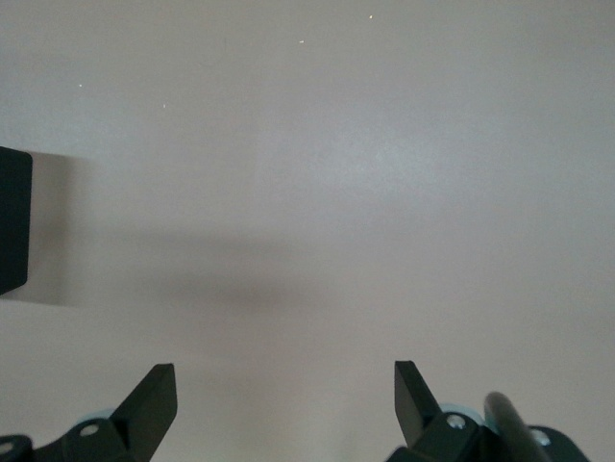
The spot at (98, 235): less than 200 mm from camera? Answer yes or no. -> No
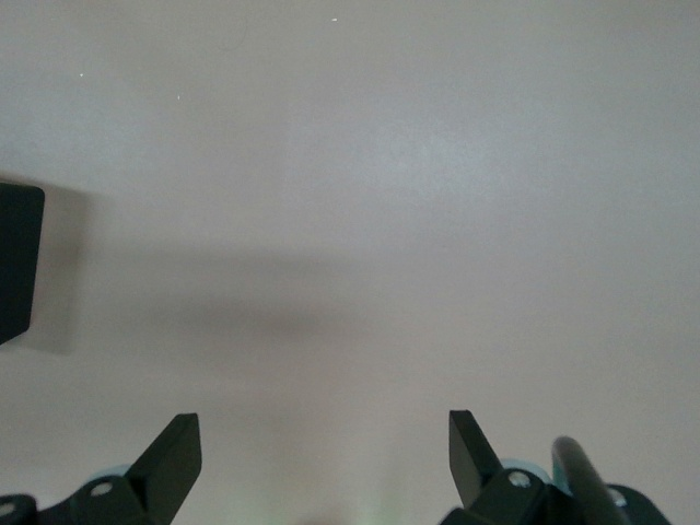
The spot at (629, 503): less than 40 mm from camera? Answer yes or no. -> No
